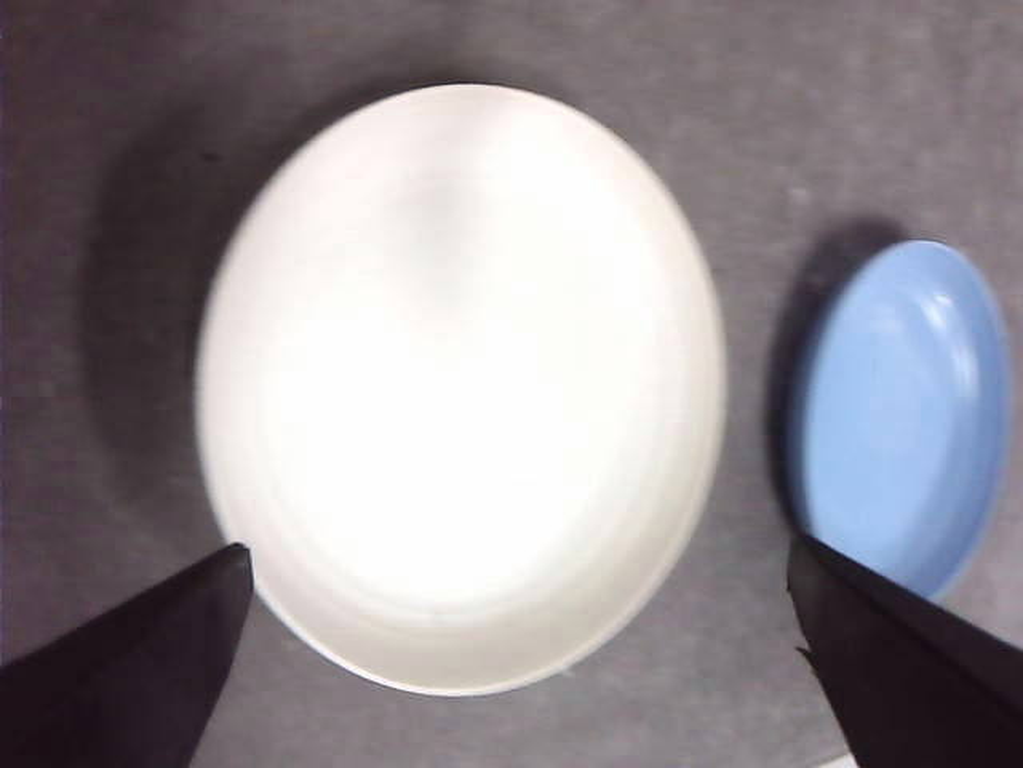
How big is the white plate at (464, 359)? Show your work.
Real size ≈ 19.8 cm
Edge pixels: (461, 85), (461, 693)
Size in pixels = 693 − 85 = 608 px
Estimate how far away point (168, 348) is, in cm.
21.3
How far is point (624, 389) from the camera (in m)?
0.31
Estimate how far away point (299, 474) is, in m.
0.23
